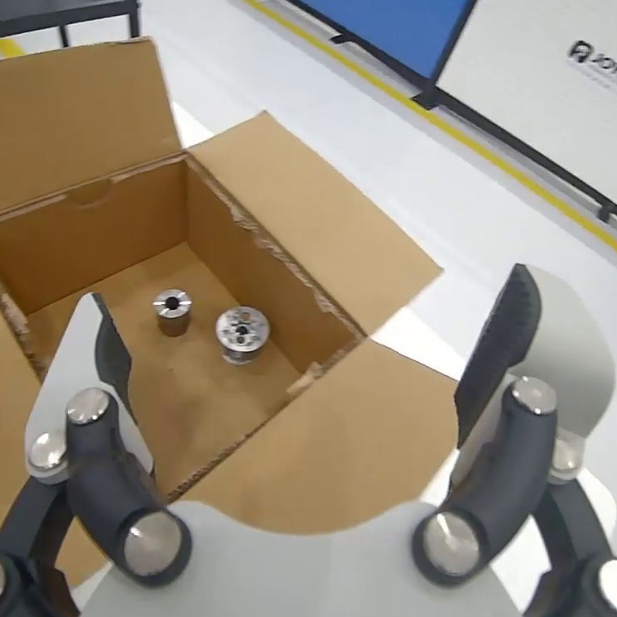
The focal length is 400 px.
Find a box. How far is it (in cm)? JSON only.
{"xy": [51, 204], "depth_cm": 38.8}
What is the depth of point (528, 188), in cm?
215.7
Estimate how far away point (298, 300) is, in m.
0.420
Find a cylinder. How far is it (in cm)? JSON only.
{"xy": [172, 310], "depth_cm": 45.2}
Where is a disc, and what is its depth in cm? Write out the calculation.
Location: (245, 333)
Edges: (233, 308), (253, 358)
Size in the image = √((253 - 233)² + (358 - 308)²) = 54 px
Physical size ≈ 6.3 cm
Distance from the camera = focal length × physical size / size in the image = 400 × 6.3 / 54 = 46.7 cm
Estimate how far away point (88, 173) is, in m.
0.400
